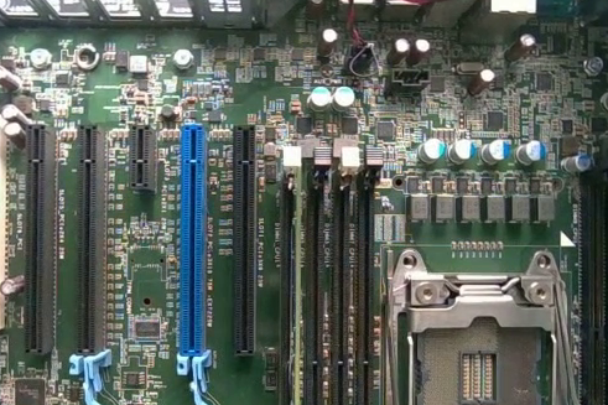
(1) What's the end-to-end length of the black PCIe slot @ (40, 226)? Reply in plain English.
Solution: End to end, the black PCIe slot @ (40, 226) spans about 9.0 cm.
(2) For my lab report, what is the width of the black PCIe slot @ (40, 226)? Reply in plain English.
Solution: To grasp the black PCIe slot @ (40, 226), the gripper must open about 1.2 cm.
